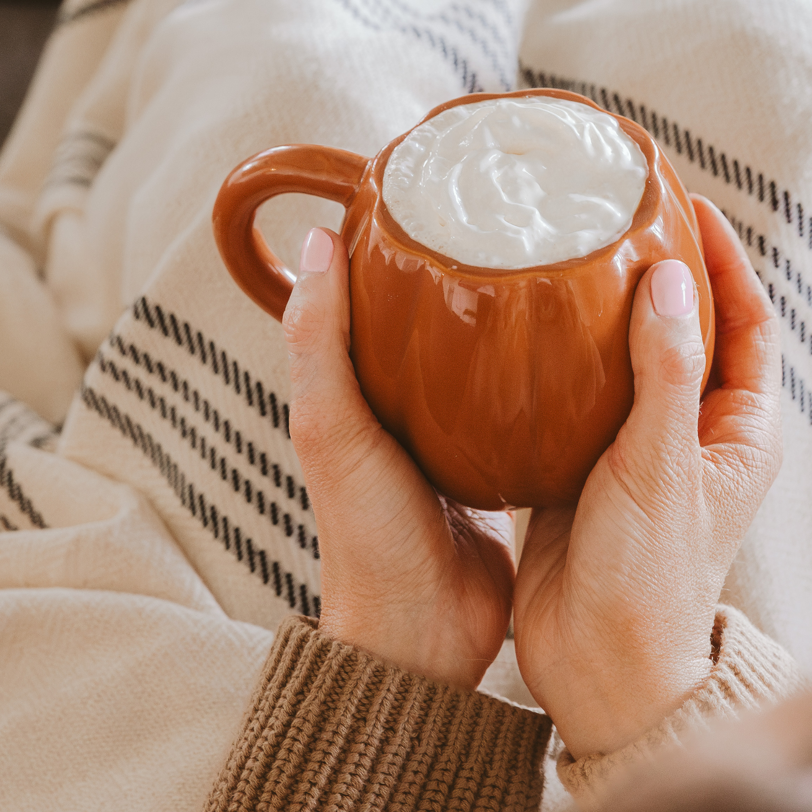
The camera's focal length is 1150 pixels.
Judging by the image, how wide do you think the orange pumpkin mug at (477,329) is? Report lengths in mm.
103 mm
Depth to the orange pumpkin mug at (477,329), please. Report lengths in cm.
28.1 cm
